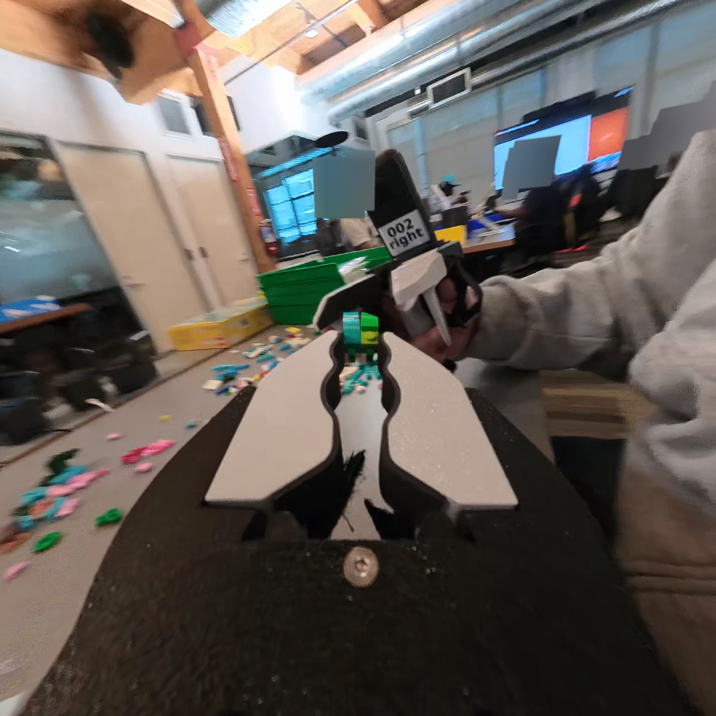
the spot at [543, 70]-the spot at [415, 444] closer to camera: the spot at [415, 444]
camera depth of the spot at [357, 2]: 11.1 feet
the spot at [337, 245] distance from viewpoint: 6.7 feet
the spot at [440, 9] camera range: 11.1 feet
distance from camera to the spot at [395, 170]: 0.8 feet
